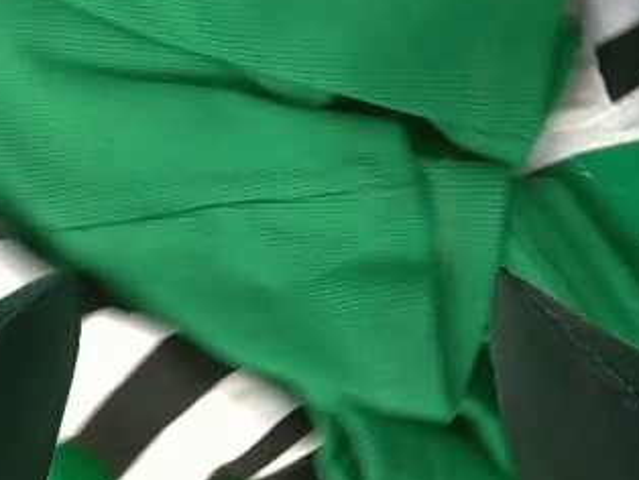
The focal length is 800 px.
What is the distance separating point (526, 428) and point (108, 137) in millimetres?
143

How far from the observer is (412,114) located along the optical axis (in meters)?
0.208

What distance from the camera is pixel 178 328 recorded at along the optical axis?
224mm

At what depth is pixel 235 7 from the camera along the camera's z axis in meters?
0.205

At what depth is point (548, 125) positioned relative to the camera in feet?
0.695

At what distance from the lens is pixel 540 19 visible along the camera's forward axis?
18.8cm

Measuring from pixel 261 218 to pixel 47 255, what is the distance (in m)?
0.069

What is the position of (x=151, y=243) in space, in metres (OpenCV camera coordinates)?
(-0.047, 0.001, 0.222)

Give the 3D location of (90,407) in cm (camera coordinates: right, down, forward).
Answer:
(-6.5, 4.8, 23.0)

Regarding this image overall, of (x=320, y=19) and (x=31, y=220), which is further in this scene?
(x=31, y=220)

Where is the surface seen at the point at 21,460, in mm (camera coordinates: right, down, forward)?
(-45, 33, 121)

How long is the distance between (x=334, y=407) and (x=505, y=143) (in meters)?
0.082

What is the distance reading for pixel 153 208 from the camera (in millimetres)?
222

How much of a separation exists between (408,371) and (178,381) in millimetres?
64

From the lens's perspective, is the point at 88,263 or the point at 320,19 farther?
the point at 88,263

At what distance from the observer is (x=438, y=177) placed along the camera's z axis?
0.206m

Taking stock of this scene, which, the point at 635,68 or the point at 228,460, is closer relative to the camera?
the point at 635,68

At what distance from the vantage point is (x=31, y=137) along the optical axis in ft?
0.737

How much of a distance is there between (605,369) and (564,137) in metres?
0.128

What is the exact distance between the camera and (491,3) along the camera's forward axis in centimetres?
18.9

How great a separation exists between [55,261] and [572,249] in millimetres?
147
